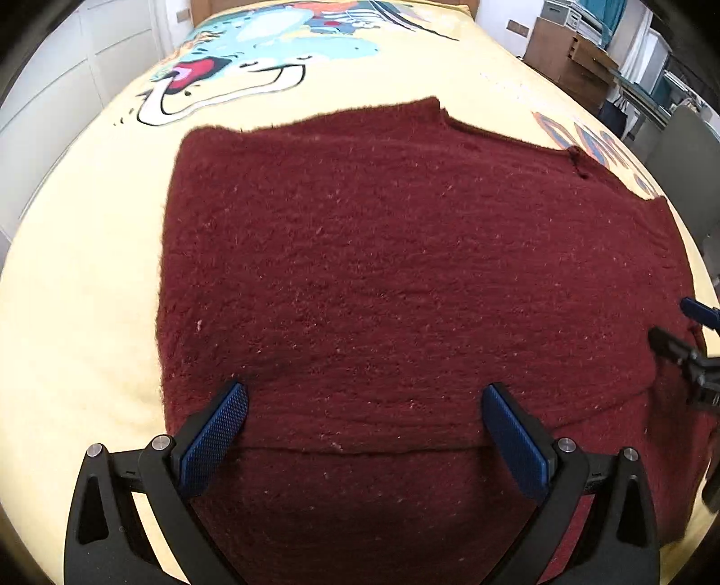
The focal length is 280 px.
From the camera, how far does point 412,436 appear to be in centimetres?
10.0

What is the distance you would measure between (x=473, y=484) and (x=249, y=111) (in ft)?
0.99

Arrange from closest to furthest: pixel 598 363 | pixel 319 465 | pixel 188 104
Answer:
pixel 319 465 < pixel 598 363 < pixel 188 104

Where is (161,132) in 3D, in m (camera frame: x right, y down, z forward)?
(-0.200, -0.169, 0.179)

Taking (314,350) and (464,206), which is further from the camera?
(464,206)

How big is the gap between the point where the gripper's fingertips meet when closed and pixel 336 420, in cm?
3.4

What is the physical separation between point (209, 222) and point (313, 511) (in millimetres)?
138

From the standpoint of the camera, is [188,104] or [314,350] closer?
[314,350]

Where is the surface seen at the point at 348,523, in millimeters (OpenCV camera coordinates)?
(-6, 88, 86)

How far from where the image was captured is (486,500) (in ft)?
0.30

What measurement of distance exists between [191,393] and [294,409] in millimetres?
46

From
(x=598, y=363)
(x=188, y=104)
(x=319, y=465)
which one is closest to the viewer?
(x=319, y=465)

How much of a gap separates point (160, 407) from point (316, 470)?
7.4 cm

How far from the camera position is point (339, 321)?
0.11m

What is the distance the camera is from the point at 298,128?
0.14 m

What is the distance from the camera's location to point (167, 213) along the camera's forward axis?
0.391 ft

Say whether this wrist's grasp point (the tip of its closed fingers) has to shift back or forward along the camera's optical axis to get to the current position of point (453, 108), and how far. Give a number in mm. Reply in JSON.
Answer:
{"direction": "forward", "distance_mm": 75}

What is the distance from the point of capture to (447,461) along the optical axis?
0.10m

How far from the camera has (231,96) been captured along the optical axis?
0.20m

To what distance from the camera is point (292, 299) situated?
0.371ft

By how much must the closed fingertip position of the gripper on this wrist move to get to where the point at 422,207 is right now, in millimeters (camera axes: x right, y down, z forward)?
(30, -83, 1)

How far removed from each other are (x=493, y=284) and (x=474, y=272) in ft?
0.04

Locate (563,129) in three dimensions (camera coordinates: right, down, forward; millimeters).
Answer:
(264, -230, 238)

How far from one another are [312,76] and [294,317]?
28.3 cm

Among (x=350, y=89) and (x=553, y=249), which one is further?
(x=350, y=89)

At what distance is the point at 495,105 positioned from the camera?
22.9 centimetres

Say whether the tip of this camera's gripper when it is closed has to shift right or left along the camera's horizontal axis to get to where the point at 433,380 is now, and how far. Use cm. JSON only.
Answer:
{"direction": "right", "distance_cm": 2.9}
